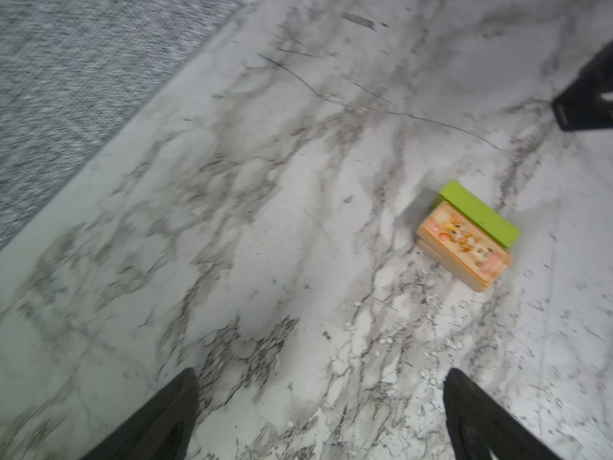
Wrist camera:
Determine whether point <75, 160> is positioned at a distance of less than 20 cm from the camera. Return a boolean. False
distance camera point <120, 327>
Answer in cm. 26.3 cm
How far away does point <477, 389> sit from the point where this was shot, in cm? 7.7 cm
